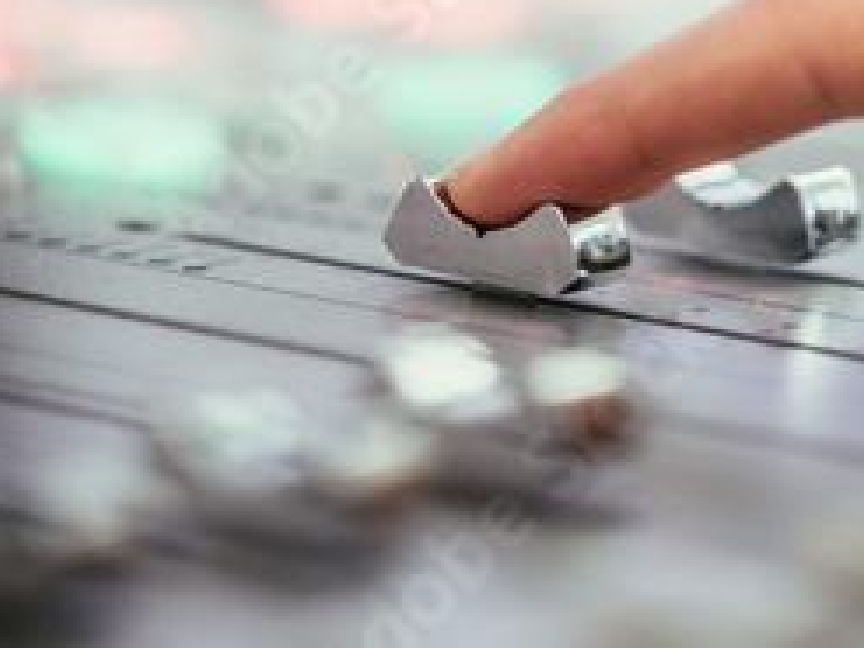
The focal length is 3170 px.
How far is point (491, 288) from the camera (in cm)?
28.7
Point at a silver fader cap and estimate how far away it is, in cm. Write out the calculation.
Position in the image: (292, 467)
Endpoints: (155, 446), (421, 485)
Span in the image = sqrt((421 - 155)^2 + (485 - 446)^2) = 269 px
Physical span: about 2.0 cm
Distance from the camera = focal length * physical span / span in the image = 3170 * 2.0 / 269 = 23.6 cm
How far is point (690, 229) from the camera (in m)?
0.306
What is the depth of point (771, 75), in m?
0.269
